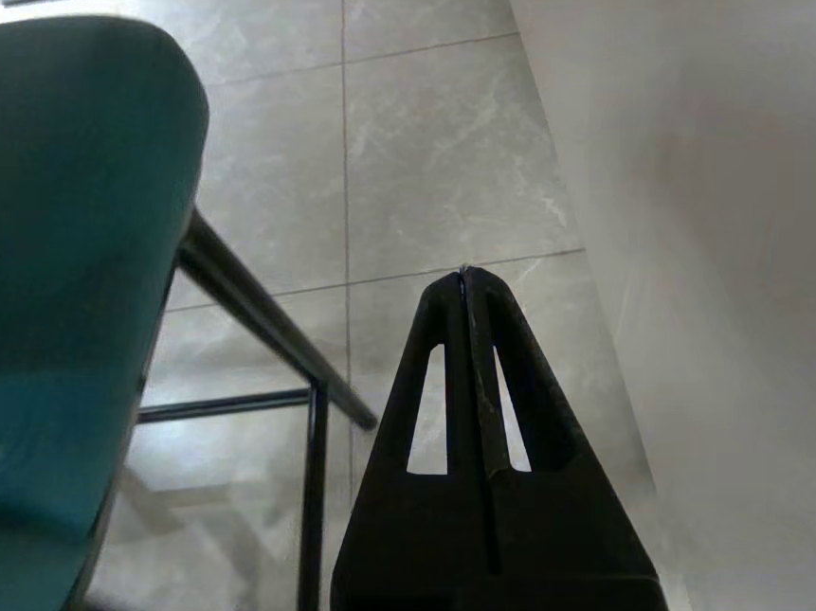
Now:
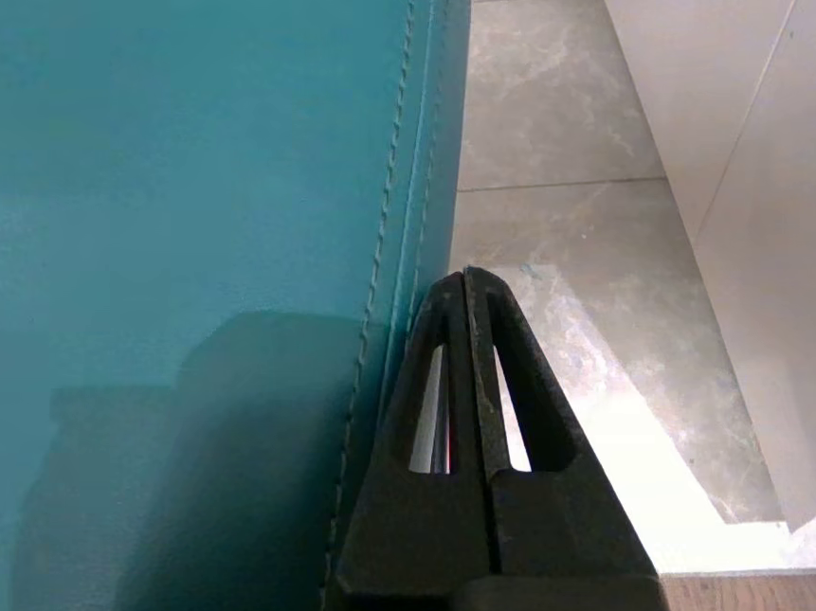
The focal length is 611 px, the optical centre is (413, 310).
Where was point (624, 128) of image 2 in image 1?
[555, 190]
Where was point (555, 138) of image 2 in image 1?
[486, 208]
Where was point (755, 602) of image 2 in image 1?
out of view
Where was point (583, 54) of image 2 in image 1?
[513, 107]
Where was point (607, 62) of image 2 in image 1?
[538, 115]
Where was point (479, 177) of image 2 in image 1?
[409, 261]
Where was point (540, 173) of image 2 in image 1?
[471, 250]
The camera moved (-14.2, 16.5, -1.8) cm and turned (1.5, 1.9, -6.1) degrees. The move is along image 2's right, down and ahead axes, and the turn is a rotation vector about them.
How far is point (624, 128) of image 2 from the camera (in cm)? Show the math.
In image 1: (555, 190)
Lens distortion: small
With the camera's turn undone = (555, 190) rotated by (-1.5, -1.9, 6.1) degrees = (544, 222)
Disparity in y = 222 - 128 = 94 px
Pixels from centre = 222 - 310 = -88 px
Depth = (focal length · move down - pixels from centre · move ahead) / disparity = (611 · 16.5 - (-88) · (-1.8)) / 94 = (10081.5 - 158.4) / 94 = 9923.1 / 94 = 105.6 cm
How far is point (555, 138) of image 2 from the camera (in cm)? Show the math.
In image 1: (486, 208)
Lens distortion: small
With the camera's turn undone = (486, 208) rotated by (-1.5, -1.9, 6.1) degrees = (475, 232)
Disparity in y = 232 - 138 = 94 px
Pixels from centre = 232 - 310 = -78 px
Depth = (focal length · move down - pixels from centre · move ahead) / disparity = (611 · 16.5 - (-78) · (-1.8)) / 94 = (10081.5 - 140.4) / 94 = 9941.1 / 94 = 105.8 cm
